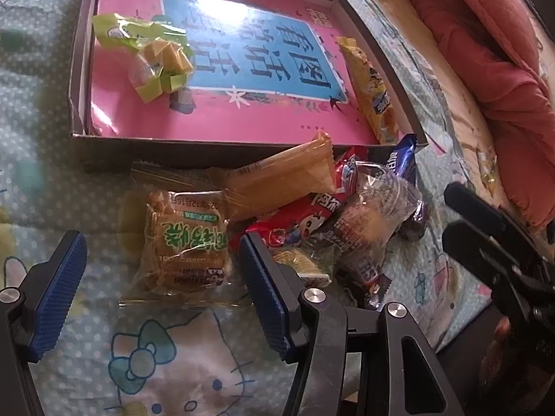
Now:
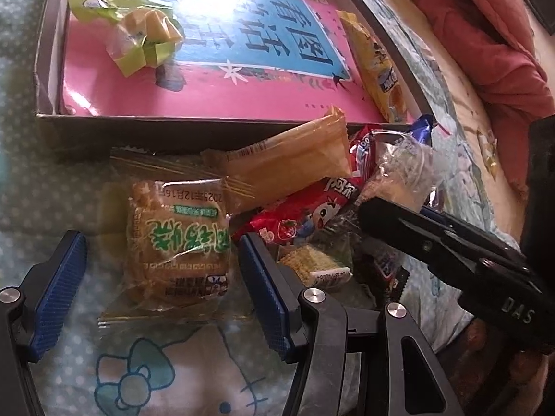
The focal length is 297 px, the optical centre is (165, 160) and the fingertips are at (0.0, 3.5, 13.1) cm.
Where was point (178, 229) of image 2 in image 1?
[186, 230]
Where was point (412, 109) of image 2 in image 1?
[405, 129]
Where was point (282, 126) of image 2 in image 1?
[275, 149]
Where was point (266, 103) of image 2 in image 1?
[264, 126]
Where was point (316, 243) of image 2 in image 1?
[303, 249]
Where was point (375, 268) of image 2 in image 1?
[355, 274]
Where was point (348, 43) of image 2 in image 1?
[347, 68]
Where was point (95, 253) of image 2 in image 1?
[115, 248]
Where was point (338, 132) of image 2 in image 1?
[323, 154]
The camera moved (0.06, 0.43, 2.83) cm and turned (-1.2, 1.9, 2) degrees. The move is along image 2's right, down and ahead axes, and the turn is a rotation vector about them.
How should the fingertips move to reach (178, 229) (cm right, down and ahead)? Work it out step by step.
Match in image 1: (186, 230)
Lens distortion: small
Corrected for the turn = (186, 230) rotated by (1.2, -1.9, -2) degrees = (178, 223)
Shift in y = 223 − 229 = -6 px, too small to triangulate
Depth ≈ 10.5 cm
Right of the camera = (x − centre x) × depth / focal length = (178 − 165) × 10.5 / 297 = 0.5 cm
Down from the camera = (y − centre y) × depth / focal length = (229 − 160) × 10.5 / 297 = 2.4 cm
Offset = (right, down, depth) − fingertips = (0.5, 2.4, 10.5) − (0.0, 3.5, 13.1) = (0.5, -1.1, -2.6) cm
Between the fingers? maybe
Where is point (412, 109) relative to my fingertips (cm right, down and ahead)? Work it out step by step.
Match in image 1: (405, 129)
Lens distortion: too large to triangulate
Depth ≈ 20.1 cm
Right of the camera ≈ 22.9 cm
Down from the camera ≈ -4.7 cm
Offset = (right, down, depth) − fingertips = (22.9, -4.7, 20.1) − (0.0, 3.5, 13.1) = (22.9, -8.2, 7.0) cm
Between the fingers? no
